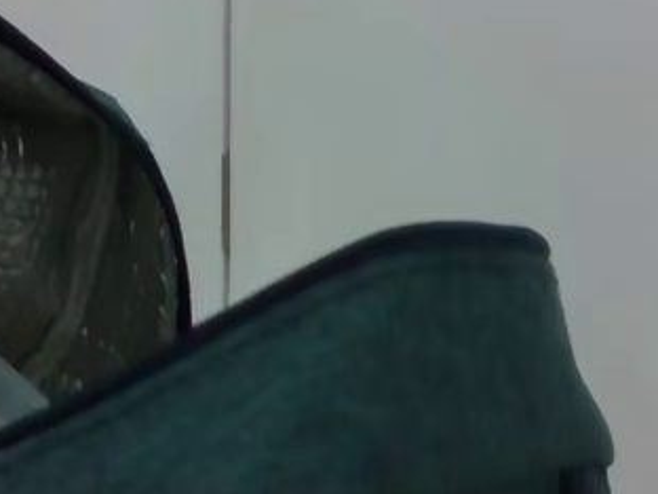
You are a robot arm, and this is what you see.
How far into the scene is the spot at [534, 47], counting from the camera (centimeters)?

Close to 41 cm.

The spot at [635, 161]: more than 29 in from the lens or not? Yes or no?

no

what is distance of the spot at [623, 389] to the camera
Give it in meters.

It's about 0.40 m away.

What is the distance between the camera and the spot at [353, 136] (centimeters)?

I'd estimate 48 cm.

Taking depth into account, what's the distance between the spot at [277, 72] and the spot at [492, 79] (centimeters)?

Close to 11 cm.

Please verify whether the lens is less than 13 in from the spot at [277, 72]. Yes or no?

no

